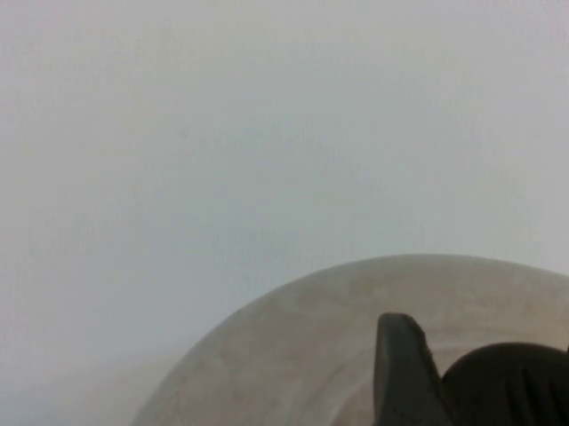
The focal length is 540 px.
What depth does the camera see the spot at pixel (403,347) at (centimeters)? That's 9.5 cm.
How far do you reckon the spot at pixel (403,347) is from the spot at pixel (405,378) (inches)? Roughly 0.4 in.
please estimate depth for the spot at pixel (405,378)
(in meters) Roughly 0.085 m.
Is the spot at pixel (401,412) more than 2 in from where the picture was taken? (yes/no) Yes.
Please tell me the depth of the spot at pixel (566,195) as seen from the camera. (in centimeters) 33.2 cm.
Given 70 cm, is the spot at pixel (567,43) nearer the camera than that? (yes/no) Yes.
